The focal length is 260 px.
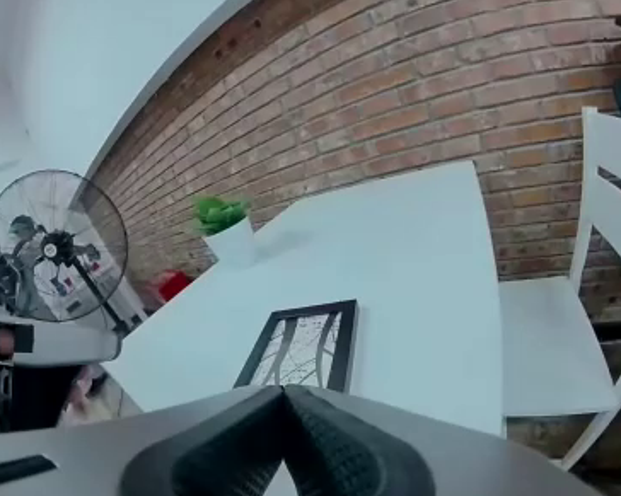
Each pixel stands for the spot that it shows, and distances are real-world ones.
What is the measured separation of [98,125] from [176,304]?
133.8 cm

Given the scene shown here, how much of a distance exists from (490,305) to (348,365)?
5.77 inches

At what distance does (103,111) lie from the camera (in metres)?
1.03

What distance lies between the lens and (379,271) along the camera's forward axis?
0.34 metres

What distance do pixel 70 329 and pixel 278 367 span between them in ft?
0.60

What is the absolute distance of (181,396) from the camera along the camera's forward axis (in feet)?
0.82

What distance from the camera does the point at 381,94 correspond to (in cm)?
68.8

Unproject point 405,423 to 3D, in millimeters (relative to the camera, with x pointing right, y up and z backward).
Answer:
(32, -56, -71)

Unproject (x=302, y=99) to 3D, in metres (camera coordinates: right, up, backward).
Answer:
(-0.018, 0.483, -0.787)

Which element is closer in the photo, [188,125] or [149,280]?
[188,125]

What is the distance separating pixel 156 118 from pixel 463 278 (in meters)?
1.40

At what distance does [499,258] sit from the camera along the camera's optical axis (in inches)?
30.00

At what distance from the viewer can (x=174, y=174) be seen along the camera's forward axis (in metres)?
1.22

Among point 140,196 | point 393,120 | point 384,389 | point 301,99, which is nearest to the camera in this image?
point 384,389

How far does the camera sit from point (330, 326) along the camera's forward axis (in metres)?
0.27

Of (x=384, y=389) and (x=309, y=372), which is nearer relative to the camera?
(x=384, y=389)

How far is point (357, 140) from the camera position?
2.570ft
